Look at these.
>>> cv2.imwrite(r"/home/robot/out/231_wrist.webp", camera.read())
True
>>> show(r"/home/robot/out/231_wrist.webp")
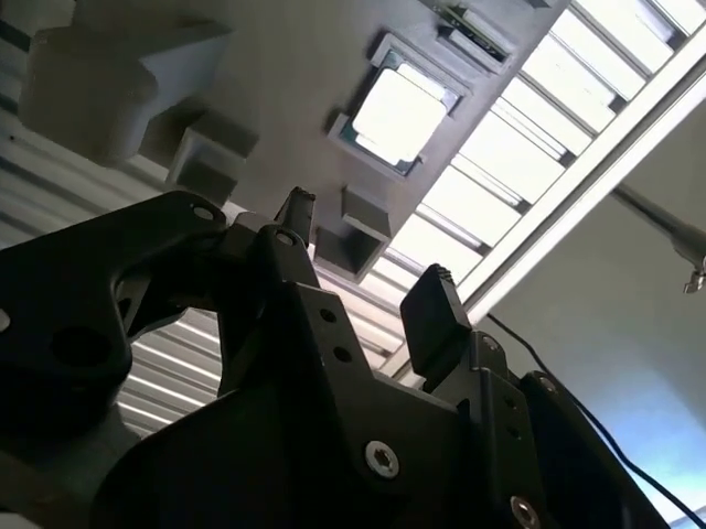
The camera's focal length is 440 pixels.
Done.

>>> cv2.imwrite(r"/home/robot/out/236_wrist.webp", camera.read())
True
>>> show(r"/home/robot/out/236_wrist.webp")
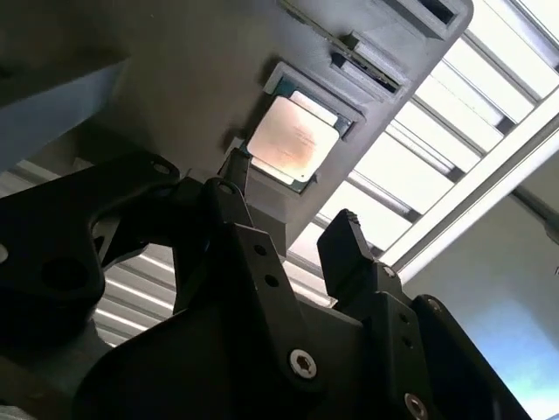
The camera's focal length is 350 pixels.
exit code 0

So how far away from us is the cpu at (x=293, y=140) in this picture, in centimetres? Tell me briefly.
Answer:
19.3 centimeters, roughly.
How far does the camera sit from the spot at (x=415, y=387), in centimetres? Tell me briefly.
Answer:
Close to 7.0 centimeters.
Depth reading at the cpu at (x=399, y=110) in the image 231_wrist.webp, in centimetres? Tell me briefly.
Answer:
The depth is 23.9 centimeters.
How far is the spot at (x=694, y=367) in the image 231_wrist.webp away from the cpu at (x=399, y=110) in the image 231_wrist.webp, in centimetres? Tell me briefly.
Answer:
Just about 177.5 centimeters.
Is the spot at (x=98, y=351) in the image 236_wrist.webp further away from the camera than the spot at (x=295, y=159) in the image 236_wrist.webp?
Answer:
no
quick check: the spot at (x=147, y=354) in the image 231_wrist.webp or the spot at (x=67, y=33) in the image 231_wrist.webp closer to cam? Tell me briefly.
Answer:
The spot at (x=67, y=33) in the image 231_wrist.webp.
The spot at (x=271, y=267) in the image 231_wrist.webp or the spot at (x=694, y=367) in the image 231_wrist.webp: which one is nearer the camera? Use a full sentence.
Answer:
The spot at (x=271, y=267) in the image 231_wrist.webp is the nearer one.
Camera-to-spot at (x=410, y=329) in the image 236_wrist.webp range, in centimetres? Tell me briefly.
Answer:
It's 8.8 centimeters away.
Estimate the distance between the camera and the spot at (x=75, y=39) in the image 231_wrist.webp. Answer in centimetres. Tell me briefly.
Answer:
Depth: 11.5 centimeters.
